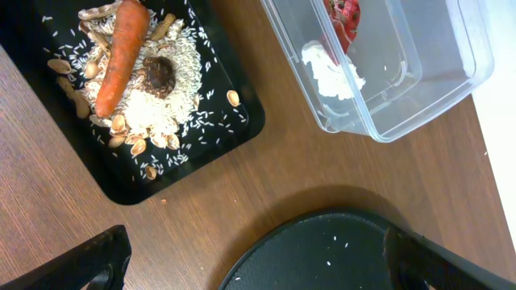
- the shallow black tray at (226,132) approach-axis distance ahead of gripper: 22.7 centimeters
- axial distance tip to the red wrapper at (345,14): 29.7 centimeters
- gripper-frame offset to the orange carrot at (121,52): left by 13.8 centimeters; up by 4.1 centimeters; forward by 20.4 centimeters
- the white tissue at (330,72) side-to-side offset relative to the gripper: right by 9.1 centimeters
